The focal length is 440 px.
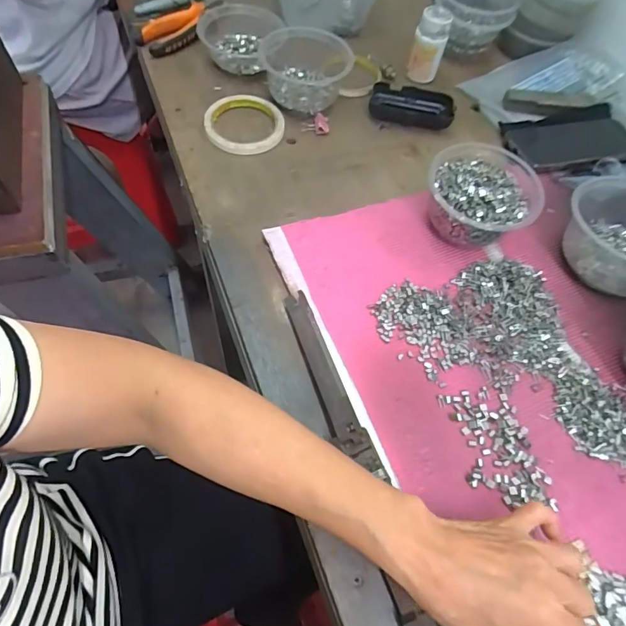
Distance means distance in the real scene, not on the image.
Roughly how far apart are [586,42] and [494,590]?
0.71 m

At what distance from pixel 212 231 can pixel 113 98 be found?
0.59 m

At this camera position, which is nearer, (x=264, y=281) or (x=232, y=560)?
(x=264, y=281)

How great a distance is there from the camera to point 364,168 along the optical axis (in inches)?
21.47

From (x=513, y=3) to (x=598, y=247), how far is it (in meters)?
0.38

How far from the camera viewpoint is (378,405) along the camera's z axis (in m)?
0.39

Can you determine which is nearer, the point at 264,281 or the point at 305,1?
the point at 264,281

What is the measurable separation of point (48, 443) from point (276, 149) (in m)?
0.41

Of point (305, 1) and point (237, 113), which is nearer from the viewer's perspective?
point (237, 113)

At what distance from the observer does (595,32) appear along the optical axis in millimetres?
621

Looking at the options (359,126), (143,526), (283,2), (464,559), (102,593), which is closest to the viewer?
(464,559)

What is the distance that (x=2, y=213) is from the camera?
50.2 centimetres

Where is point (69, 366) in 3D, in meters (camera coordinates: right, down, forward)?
(-0.141, 0.031, 0.258)

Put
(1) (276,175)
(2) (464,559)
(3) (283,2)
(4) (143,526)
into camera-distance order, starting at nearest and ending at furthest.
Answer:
(2) (464,559) < (4) (143,526) < (1) (276,175) < (3) (283,2)

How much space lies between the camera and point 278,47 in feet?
1.85

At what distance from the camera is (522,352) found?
0.42 metres

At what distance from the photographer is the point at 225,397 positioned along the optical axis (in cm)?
30.7

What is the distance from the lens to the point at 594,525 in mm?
358

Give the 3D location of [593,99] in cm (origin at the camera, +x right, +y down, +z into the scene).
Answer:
(38.6, -29.4, 61.0)

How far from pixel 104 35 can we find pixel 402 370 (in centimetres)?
86.3

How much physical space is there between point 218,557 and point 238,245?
36.7 cm

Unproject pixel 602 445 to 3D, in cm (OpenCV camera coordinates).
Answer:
(25.0, 11.5, 38.3)

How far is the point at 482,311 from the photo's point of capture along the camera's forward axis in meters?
0.44
